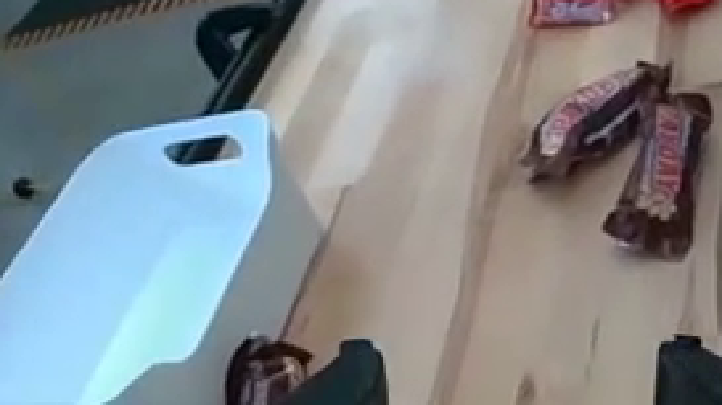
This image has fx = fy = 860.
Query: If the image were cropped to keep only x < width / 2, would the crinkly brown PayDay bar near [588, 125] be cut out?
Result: Yes
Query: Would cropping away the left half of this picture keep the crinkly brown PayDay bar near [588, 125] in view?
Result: Yes
